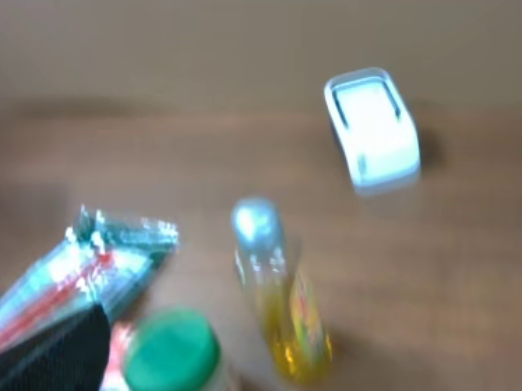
**In the camera image, which side of the jar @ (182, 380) is the hand on: right or left?
a: right b: left**
a: right

**right or left: which way should the bottle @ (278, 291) be moved, in this photo, to come into line with the gripper?
a: right b: left**
a: right

**When the jar is moved to the bottle, is the motion up or down in the image?
a: down b: up**
b: up

